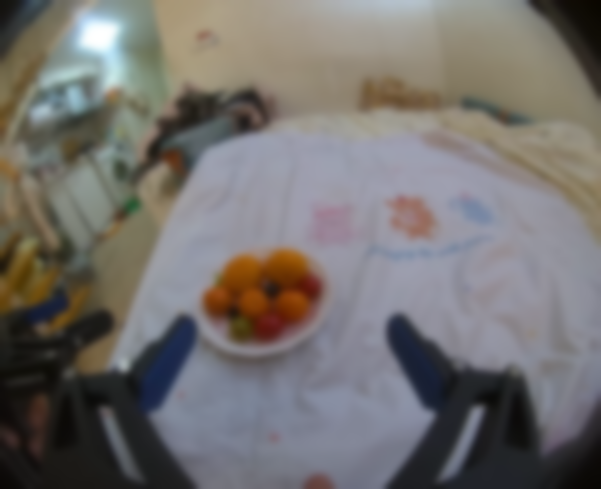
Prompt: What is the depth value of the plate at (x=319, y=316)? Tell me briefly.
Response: The plate at (x=319, y=316) sits about 27.6 cm away.

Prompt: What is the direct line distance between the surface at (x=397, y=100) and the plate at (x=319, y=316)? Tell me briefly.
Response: The distance is about 166.0 cm.

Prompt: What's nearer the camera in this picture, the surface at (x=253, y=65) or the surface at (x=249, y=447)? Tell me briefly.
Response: The surface at (x=249, y=447) sits closer.

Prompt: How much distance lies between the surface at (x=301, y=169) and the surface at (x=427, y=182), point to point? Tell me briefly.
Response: Approximately 33.2 cm.

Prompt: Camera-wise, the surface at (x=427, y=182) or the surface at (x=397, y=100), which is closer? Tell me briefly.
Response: The surface at (x=427, y=182) is nearer.

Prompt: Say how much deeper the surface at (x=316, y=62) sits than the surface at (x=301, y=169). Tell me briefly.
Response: Looks like 61.1 cm.

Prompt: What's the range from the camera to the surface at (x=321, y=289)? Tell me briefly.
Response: Close to 31.6 cm.

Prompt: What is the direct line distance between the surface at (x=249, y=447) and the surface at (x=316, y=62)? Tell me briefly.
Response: About 183.1 cm apart.

